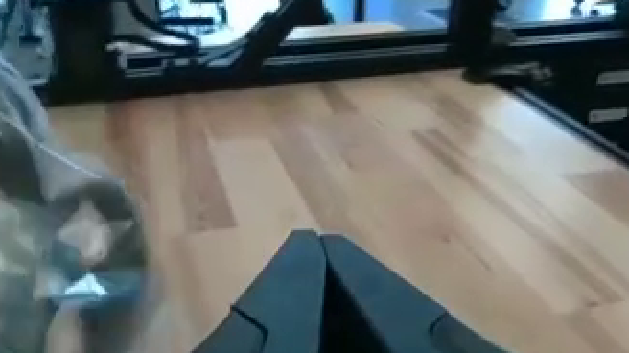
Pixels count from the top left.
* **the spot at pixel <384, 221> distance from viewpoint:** 14.8 inches
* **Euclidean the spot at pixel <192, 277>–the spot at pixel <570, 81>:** 19.7 inches
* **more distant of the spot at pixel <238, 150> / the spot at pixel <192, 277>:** the spot at pixel <238, 150>
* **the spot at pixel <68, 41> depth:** 20.2 inches
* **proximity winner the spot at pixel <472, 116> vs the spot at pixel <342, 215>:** the spot at pixel <342, 215>
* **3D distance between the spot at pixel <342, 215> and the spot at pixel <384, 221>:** 1.0 inches
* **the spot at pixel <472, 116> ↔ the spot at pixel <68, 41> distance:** 13.6 inches
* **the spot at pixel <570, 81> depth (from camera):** 26.2 inches
